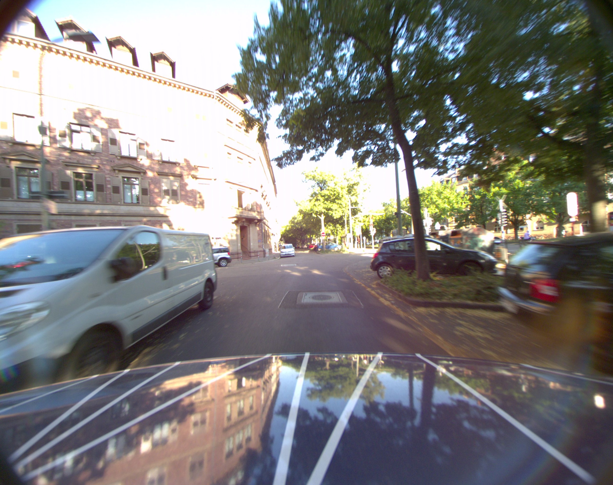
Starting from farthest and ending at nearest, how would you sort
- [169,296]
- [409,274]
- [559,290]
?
[409,274] > [169,296] > [559,290]

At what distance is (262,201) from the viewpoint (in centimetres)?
2921

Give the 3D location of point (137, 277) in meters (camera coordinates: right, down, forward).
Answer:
(-2.62, 0.50, 3.31)

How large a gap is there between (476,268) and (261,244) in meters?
23.0

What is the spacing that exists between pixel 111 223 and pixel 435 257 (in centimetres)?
2254

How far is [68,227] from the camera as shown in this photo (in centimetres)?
1608

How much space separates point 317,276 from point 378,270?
330 centimetres

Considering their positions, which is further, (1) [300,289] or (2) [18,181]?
(2) [18,181]

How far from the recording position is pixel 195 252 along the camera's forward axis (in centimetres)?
506

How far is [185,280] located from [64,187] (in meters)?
19.9

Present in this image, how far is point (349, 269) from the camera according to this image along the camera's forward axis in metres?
12.6

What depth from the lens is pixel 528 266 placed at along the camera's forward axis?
9.85 feet

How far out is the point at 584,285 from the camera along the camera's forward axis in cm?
231

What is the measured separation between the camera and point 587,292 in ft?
7.48

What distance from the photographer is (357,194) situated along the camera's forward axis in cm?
3494

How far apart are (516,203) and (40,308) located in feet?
166

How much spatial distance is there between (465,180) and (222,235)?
63890 millimetres

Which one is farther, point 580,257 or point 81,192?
point 81,192

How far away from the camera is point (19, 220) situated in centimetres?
1484

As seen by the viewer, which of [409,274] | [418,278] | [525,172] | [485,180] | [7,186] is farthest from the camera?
[7,186]

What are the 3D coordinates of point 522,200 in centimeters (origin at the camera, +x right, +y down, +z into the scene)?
(3484, -715, 3491)

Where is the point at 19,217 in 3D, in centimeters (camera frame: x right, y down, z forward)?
(-1983, -187, 1482)
